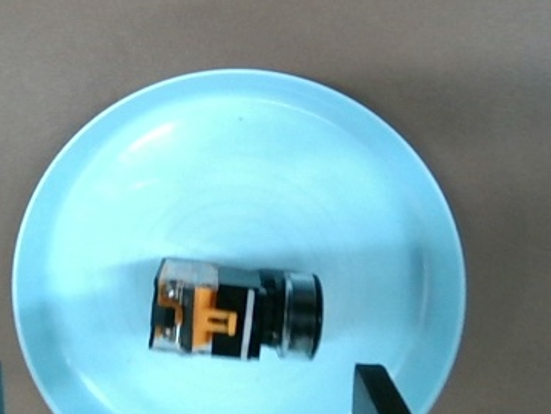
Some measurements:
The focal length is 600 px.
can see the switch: Yes
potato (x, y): No potato in this image
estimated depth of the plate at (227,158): 24.9 centimetres
